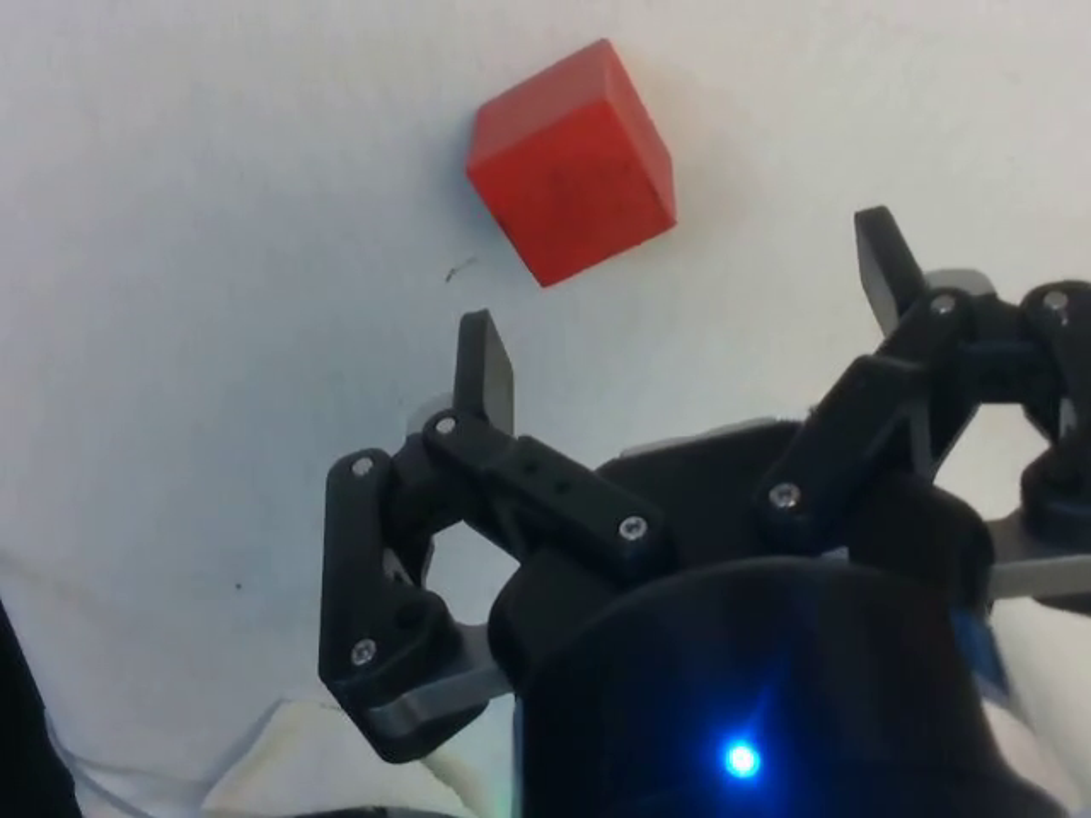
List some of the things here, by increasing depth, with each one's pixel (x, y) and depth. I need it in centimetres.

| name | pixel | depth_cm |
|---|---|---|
| red cube | [568, 161] | 31.3 |
| white cloth | [309, 755] | 58.8 |

